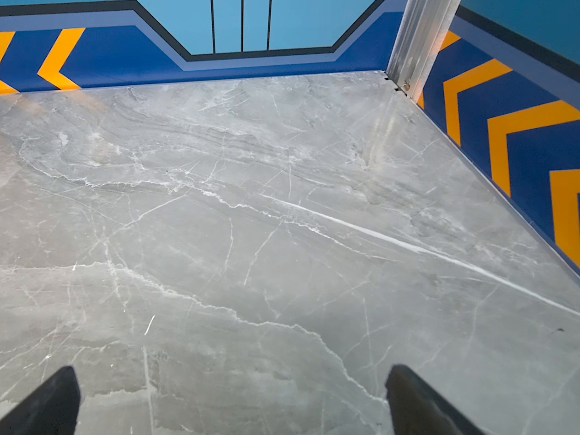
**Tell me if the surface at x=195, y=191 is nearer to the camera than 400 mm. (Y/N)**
Y

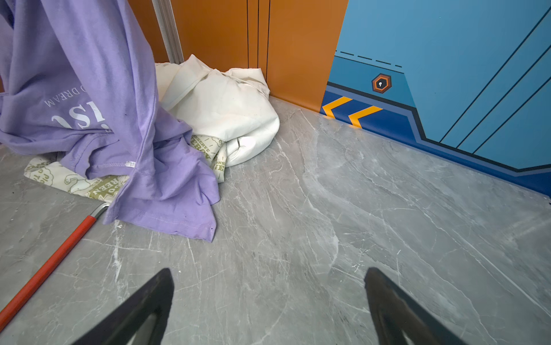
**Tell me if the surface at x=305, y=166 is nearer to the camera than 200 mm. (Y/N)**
N

